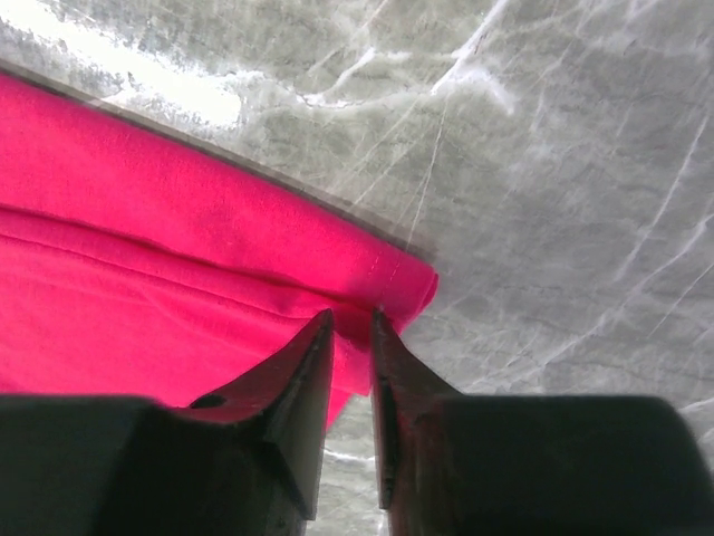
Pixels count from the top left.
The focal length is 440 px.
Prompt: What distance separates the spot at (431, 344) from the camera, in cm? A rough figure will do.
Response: Around 18 centimetres.

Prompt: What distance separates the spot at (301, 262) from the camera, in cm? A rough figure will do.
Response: Around 15 centimetres.

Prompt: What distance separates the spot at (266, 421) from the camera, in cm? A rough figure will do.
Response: Around 7 centimetres.

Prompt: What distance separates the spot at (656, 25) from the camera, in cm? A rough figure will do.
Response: Around 11 centimetres.

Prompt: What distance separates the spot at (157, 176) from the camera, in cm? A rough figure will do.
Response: Around 14 centimetres.

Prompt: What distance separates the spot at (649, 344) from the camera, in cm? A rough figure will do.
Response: Around 17 centimetres.

